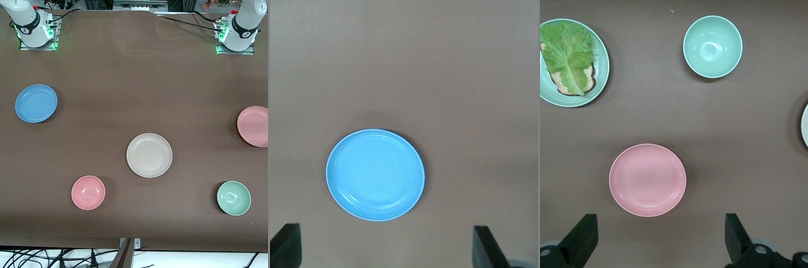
Q1. How far does the light blue plate at pixel <375, 175> lie from the point of view of this shot?
A1. approx. 61 cm

Q2. Can you tell how far the point at <356, 54> is from the camera?
A2. approx. 55 cm

Q3. Report the depth value at the point at <469, 156>.
A3. approx. 59 cm

Q4. Not the pixel distance, the real one: how far is the point at <376, 186> from the light blue plate at pixel <375, 175>?
A4. approx. 2 cm

Q5. Could you estimate how far the point at <449, 194> is from the camera?
A5. approx. 61 cm

Q6. what's the gap in depth from the point at <536, 57> to the point at <376, 186>
A6. approx. 9 cm

Q7. In this picture, how far from the camera is the point at <304, 1>?
A7. approx. 54 cm

Q8. Is the point at <283, 172> nearer than 100 cm to the camera or not? Write 1 for yes and 0 for no.
A8. 1

